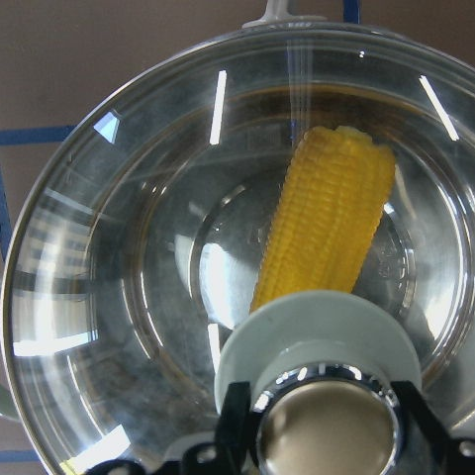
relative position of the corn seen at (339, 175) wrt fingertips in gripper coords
1.2 cm right, 8.2 cm up, 5.5 cm forward
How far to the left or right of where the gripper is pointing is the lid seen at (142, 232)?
8.6 cm left
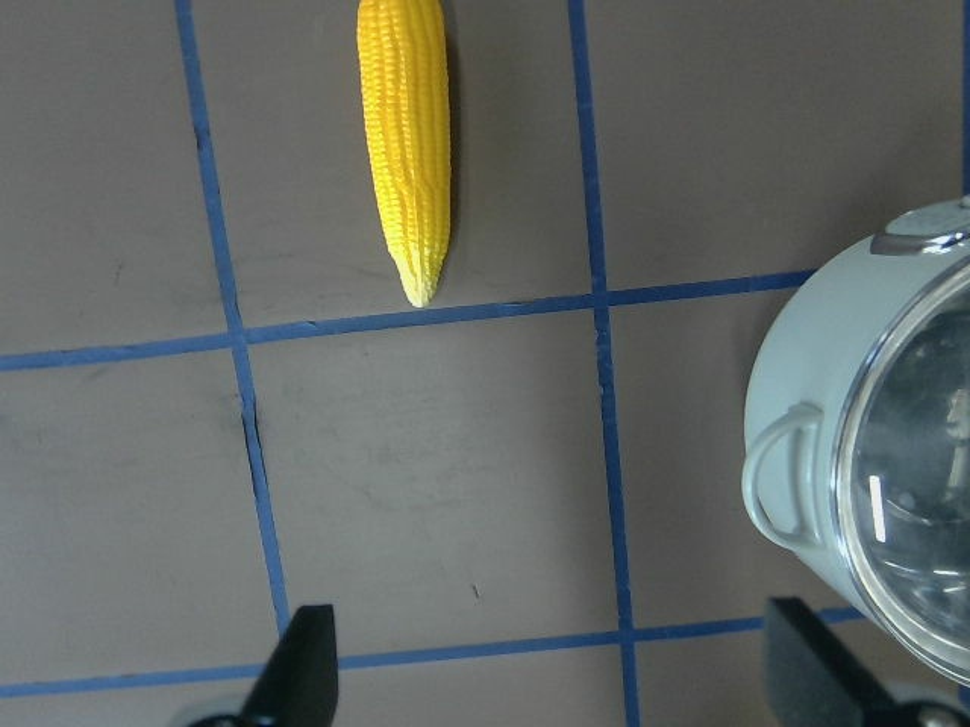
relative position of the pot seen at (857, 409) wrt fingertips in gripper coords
15.9 cm right, 1.9 cm up, 16.8 cm forward
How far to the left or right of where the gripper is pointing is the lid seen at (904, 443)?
24.2 cm right
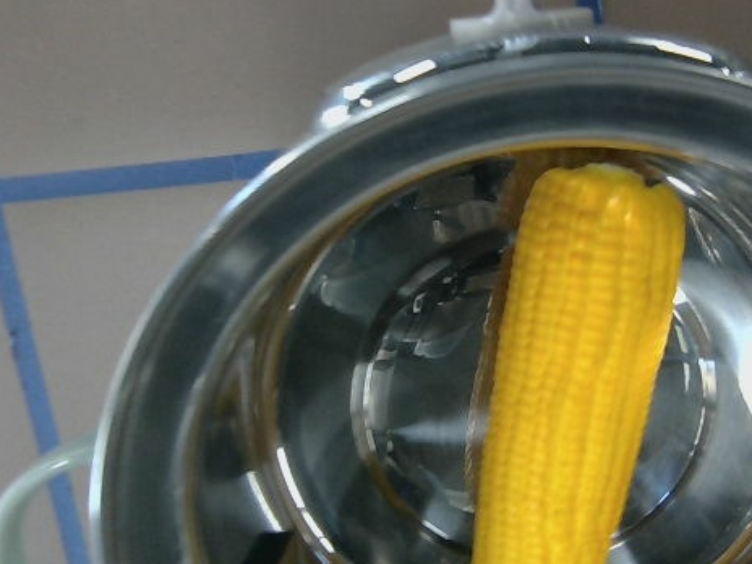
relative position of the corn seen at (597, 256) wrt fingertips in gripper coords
2.5 cm right, 5.8 cm up, 5.5 cm forward
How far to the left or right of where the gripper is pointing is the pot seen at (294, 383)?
6.9 cm left
